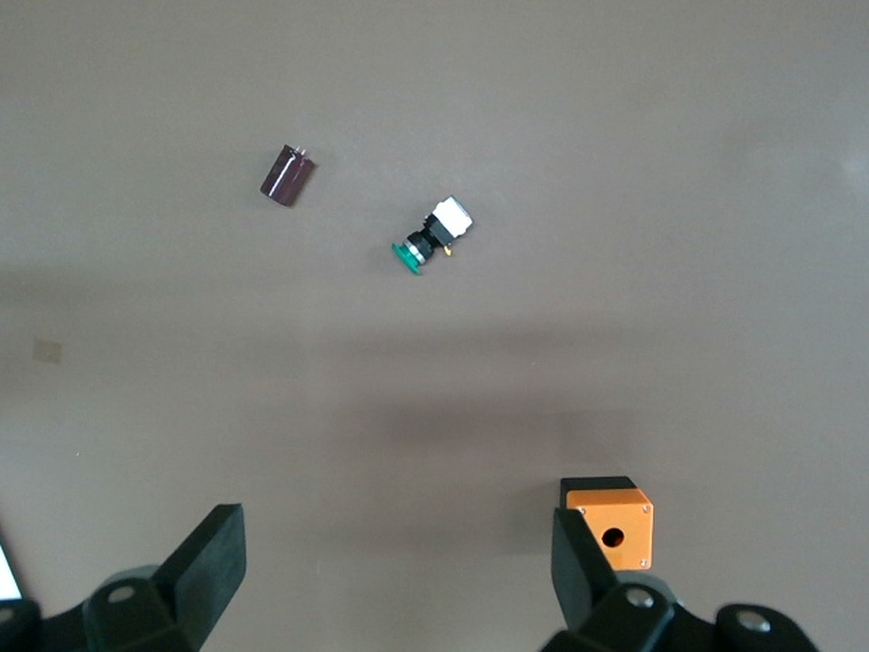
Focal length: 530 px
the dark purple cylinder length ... 0.056 m
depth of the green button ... 0.510 m
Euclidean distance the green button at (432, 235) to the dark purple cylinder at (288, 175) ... 0.148 m
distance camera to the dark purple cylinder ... 0.499 m
